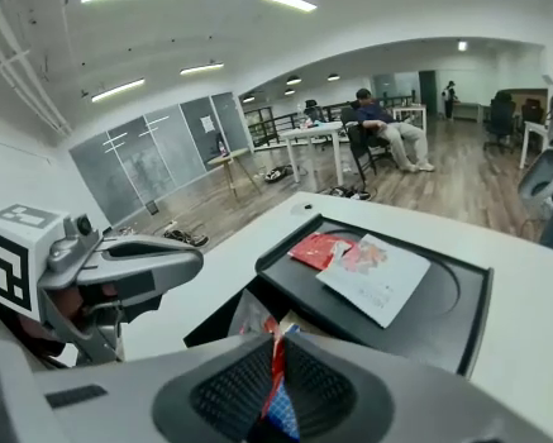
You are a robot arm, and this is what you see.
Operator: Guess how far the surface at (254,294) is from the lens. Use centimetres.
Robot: 24.5 centimetres or so.
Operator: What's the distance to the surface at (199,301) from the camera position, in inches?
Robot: Depth: 12.4 inches.
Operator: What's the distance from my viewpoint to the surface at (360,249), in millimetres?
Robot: 203 millimetres or so.
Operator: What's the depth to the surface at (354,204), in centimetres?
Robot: The camera is 45.3 centimetres from the surface at (354,204).
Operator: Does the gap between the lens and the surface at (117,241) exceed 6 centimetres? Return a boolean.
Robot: true
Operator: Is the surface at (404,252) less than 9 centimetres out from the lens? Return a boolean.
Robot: false
